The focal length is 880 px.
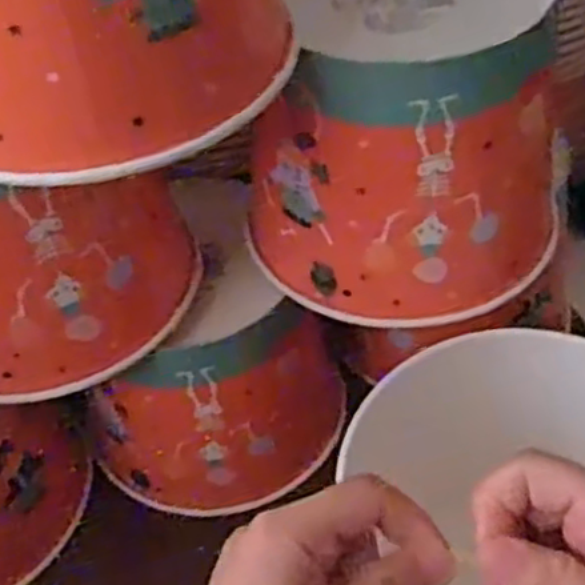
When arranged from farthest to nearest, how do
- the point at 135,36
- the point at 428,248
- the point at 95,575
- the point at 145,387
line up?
the point at 95,575 > the point at 145,387 > the point at 428,248 > the point at 135,36

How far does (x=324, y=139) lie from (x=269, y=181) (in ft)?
0.158

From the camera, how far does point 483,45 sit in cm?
34.5

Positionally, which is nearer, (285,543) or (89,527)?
(285,543)

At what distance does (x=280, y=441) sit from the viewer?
0.496 meters

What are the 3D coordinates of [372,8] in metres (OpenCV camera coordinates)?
(0.035, -0.123, 0.381)

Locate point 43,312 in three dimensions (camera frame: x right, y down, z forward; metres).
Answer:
(-0.109, 0.009, 0.382)

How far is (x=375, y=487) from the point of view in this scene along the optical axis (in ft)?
0.984

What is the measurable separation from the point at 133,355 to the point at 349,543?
17.3 cm

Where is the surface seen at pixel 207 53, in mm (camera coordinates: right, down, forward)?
(-28, -79, 291)

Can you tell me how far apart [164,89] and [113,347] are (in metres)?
0.158

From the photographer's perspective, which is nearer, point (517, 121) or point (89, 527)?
point (517, 121)

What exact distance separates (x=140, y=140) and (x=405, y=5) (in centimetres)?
14.8

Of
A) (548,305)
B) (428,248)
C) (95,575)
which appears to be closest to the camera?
(428,248)

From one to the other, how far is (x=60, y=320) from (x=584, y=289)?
38.9cm

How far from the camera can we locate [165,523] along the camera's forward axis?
55.3 cm

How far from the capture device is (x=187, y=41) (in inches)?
11.20

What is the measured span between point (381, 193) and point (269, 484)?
0.700ft

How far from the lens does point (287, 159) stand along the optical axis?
391 mm

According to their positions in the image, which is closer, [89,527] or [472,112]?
[472,112]

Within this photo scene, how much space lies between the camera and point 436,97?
34.7cm

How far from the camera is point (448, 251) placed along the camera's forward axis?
0.395 m

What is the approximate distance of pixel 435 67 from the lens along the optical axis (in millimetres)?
343
